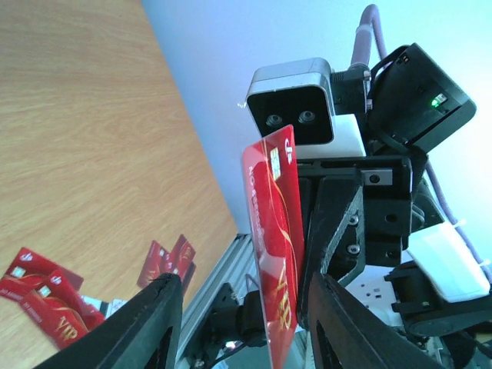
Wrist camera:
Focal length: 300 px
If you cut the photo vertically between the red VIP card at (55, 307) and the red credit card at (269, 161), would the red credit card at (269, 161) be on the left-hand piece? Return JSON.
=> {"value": "no"}
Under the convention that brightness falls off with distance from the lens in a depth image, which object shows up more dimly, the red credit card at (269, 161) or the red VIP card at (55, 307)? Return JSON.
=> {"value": "the red VIP card"}
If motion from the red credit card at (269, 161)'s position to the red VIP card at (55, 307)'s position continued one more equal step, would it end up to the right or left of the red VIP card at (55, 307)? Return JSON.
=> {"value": "left"}
